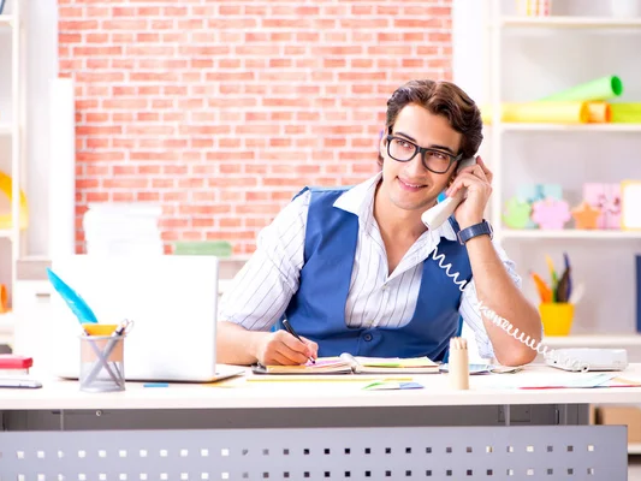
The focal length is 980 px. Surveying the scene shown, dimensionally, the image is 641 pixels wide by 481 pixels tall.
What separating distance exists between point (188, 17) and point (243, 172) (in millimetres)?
768

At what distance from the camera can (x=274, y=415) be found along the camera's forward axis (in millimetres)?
1938

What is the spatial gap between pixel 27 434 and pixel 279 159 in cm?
300

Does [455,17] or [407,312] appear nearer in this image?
[407,312]

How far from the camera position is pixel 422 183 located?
2.39 meters

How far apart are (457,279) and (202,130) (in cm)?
236

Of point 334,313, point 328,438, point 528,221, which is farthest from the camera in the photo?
point 528,221

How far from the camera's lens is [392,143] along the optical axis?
241 centimetres

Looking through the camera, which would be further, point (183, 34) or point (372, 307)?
point (183, 34)

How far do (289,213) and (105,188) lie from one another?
222 cm

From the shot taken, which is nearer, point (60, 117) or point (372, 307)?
point (372, 307)

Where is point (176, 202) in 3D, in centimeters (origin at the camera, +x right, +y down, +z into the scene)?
(-68, -18, 461)

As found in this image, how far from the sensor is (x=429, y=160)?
2371 mm

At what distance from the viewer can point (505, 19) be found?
420 centimetres

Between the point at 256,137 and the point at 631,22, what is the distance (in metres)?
1.76

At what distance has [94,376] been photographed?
1.76 meters

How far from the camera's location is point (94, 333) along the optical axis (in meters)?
1.76

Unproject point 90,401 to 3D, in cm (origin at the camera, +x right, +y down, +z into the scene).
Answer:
(-39, 27, 168)

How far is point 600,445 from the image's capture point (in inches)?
70.4

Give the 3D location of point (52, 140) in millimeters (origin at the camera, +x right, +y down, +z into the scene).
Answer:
(-1184, -443, 4344)

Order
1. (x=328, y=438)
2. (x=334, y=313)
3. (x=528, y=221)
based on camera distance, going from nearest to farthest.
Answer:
(x=328, y=438) → (x=334, y=313) → (x=528, y=221)

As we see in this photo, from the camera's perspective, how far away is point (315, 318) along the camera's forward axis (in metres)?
2.50

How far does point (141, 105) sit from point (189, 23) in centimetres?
44
